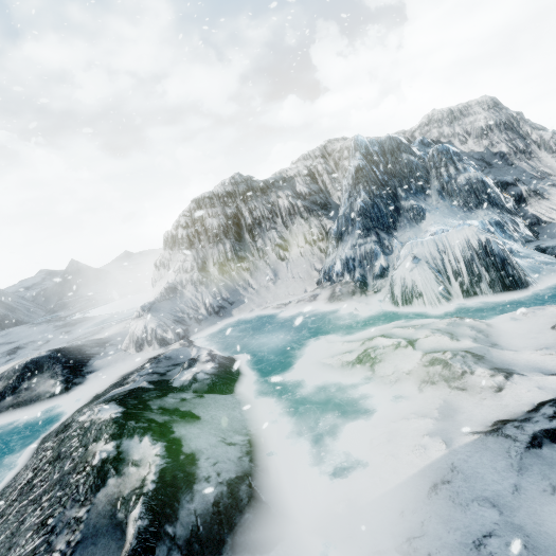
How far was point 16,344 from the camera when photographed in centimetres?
1669

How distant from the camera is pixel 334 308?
985 cm

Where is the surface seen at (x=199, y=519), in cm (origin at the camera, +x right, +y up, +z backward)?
(-82, -252, -345)

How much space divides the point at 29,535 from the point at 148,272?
115 ft

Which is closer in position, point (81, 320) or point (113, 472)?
point (113, 472)

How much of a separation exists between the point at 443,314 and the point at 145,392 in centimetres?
646

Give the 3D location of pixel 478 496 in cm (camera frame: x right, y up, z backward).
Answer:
(183, -200, -310)

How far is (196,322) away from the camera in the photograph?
1122cm

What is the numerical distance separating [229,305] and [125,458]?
811 centimetres

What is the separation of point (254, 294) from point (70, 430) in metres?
8.26

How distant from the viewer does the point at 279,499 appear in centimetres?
379

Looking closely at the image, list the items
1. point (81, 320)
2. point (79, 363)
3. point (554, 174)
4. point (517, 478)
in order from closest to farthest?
point (517, 478) → point (79, 363) → point (554, 174) → point (81, 320)

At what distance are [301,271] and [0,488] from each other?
10344mm

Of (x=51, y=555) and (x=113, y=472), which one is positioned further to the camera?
(x=113, y=472)

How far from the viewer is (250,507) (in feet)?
11.9

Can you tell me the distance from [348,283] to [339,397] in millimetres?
5298

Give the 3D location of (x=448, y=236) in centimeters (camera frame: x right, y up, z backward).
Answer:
(438, 106, -887)

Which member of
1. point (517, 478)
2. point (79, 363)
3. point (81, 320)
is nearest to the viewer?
point (517, 478)

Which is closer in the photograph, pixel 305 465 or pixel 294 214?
pixel 305 465

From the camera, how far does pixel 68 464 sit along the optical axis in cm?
428

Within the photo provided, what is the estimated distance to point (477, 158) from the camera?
15106 millimetres

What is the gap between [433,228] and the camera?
10.7 meters

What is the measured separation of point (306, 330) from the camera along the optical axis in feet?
29.6
